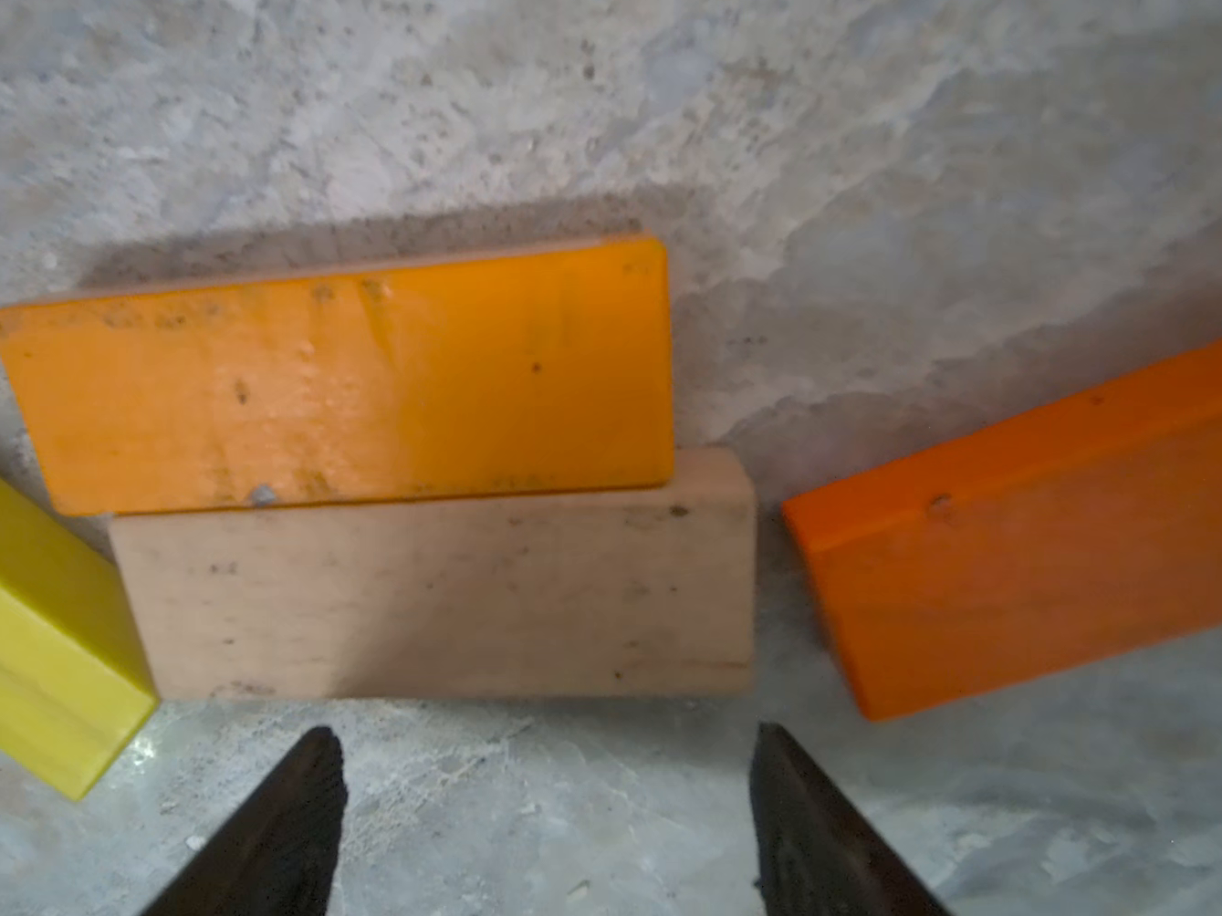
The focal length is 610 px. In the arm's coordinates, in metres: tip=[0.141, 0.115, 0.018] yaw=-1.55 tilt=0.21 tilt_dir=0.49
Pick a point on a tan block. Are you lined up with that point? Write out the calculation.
Tan block: at (524, 595)
Spot straight below the gripper: (549, 682)
Offset right in the picture ≈ -0.002 m
Offset up in the picture ≈ 0.028 m
Picture right, in the arm's axes = (cos(yaw), sin(yaw)) = (cos(-1.55), sin(-1.55)) = (0.021, -1.000)
Picture up, in the arm's axes = (-sin(yaw), cos(yaw)) = (1.000, 0.021)
Move = offset right × picture right + offset up × picture up = -0.002 × (0.021, -1.000) + 0.028 × (1.000, 0.021) = (0.028, 0.003) m
Target = tip + move = (0.141, 0.115) + (0.028, 0.003) = (0.169, 0.118) m
Distance to move = √(0.028² + 0.003²) = 0.028 m
Lined up (within 0.02 m)? 0.028 ≥ 0.02, so no
